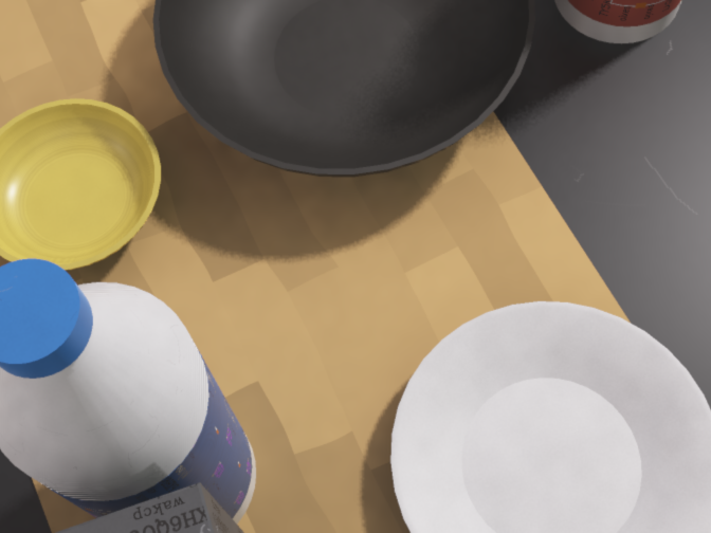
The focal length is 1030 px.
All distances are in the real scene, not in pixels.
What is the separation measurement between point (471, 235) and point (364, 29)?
0.13m

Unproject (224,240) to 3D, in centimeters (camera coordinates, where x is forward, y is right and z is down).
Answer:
(51.7, -6.6, -1.3)

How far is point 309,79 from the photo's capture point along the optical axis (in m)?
0.55

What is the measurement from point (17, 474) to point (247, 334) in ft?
0.41

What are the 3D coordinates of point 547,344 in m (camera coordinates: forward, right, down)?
(0.477, 0.089, 0.036)

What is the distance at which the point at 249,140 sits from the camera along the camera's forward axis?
513mm

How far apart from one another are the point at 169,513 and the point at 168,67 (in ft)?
0.89

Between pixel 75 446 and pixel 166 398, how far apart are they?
0.03m

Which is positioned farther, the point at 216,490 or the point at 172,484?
the point at 216,490

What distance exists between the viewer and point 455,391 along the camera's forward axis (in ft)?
1.54

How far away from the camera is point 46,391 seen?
291mm

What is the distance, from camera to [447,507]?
1.479ft

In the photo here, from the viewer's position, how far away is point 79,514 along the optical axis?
1.529 feet

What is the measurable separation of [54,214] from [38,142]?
0.133 ft

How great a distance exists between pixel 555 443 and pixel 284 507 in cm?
12.7

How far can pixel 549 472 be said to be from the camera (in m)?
0.46

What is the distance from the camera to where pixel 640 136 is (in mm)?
533

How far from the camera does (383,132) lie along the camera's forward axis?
0.53m

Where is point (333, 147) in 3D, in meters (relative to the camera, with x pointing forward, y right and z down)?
(0.526, -0.011, -0.061)
